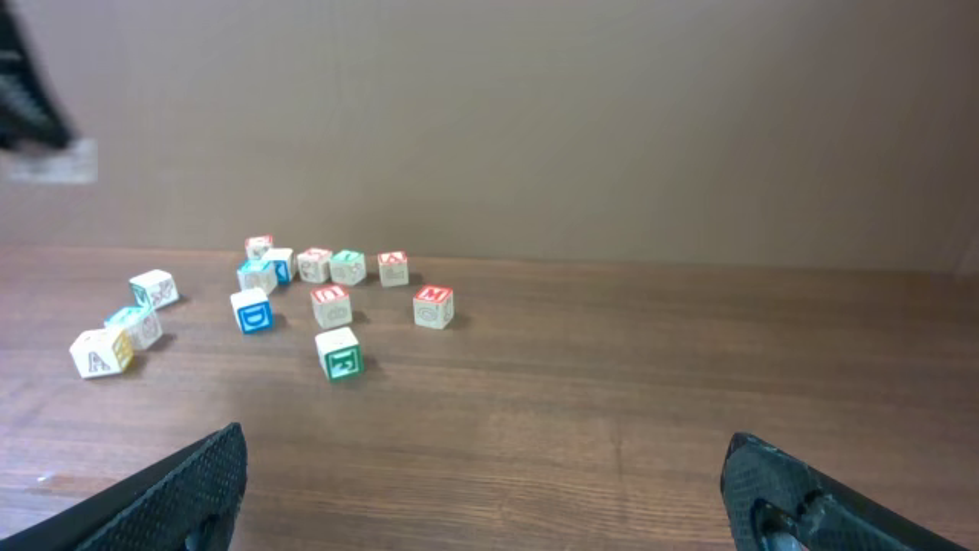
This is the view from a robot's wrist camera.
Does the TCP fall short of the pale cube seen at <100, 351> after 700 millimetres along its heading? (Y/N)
N

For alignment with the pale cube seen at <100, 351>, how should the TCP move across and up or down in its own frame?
The sideways and vertical offset from the gripper's axis to the pale cube seen at <100, 351> is 321 millimetres to the left and 157 millimetres down.

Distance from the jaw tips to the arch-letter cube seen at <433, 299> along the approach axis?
Close to 355 millimetres.

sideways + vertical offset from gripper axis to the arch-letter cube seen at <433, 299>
Move the gripper 52 millimetres to the left and 150 millimetres down.

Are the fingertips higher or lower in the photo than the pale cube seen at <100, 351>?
The fingertips are lower in the photo.

